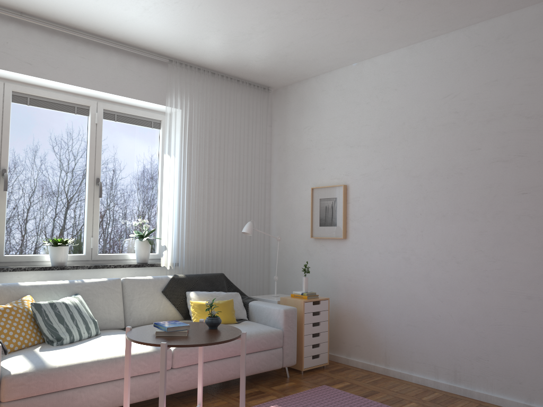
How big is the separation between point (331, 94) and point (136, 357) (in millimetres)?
3147

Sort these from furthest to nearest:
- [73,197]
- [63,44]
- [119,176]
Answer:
[119,176], [73,197], [63,44]

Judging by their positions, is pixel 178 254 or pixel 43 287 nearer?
pixel 43 287

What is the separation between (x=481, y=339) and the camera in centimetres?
356

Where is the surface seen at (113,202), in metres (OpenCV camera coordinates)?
(-1.48, -0.08, 4.42)

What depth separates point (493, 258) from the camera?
3.52 metres

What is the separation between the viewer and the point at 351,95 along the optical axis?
4602mm

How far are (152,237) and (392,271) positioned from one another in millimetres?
2329

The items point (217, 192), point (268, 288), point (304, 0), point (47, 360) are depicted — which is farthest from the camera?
point (268, 288)

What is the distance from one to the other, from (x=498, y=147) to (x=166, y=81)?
301 centimetres

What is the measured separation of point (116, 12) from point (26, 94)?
106 centimetres

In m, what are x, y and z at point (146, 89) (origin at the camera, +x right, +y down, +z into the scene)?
(-1.17, -1.14, 4.41)

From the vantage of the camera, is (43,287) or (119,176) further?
(119,176)

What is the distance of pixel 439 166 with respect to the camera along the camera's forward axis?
3879 mm

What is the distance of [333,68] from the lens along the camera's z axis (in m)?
4.74

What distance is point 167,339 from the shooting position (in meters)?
2.38

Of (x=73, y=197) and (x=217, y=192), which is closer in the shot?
(x=73, y=197)

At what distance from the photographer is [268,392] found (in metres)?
3.64

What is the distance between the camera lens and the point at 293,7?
3495 millimetres

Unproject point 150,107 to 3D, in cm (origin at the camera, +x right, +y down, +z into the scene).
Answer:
(-118, -102, 459)

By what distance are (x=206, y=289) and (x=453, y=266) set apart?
7.04 feet

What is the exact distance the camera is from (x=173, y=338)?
7.90 feet

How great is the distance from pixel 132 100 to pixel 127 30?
0.65 meters
